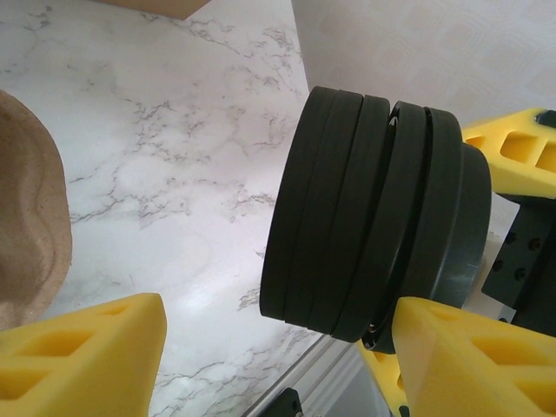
Q1. How far is pixel x=286, y=290 from where the picture was taken? Use inches.
A1. 4.1 inches

Q2. Compare the depth of pixel x=480, y=165 and pixel x=191, y=119. Which is farther?
A2. Pixel x=191, y=119

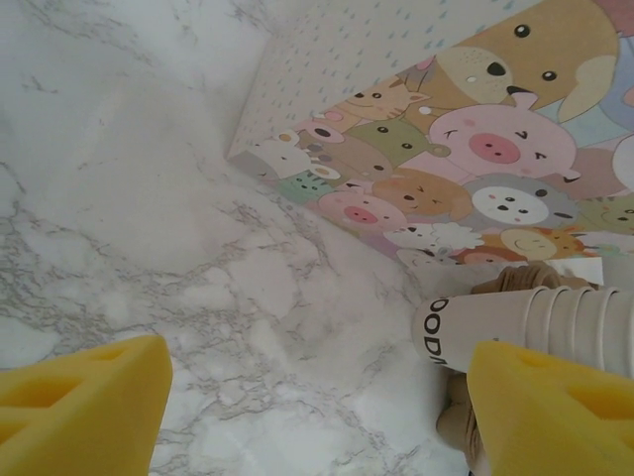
Q3. How far is pixel x=76, y=179 from where the picture was taken? Use inches.
A3. 8.2 inches

Q4. Compare the depth of pixel x=297, y=27 and pixel x=81, y=306. Which is farther?
A4. Pixel x=297, y=27

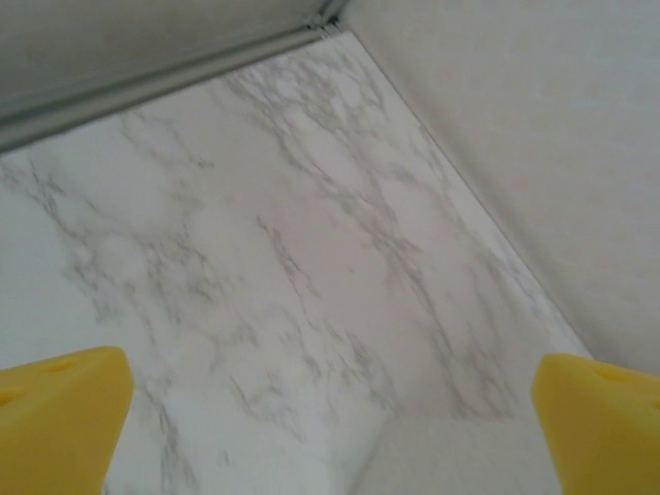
Q5. How far is pixel x=345, y=261 from where the picture was taken? Use inches.
A5. 16.6 inches

Q6. Compare the depth of pixel x=219, y=70 and pixel x=194, y=475. Which is farther?
A6. Pixel x=219, y=70

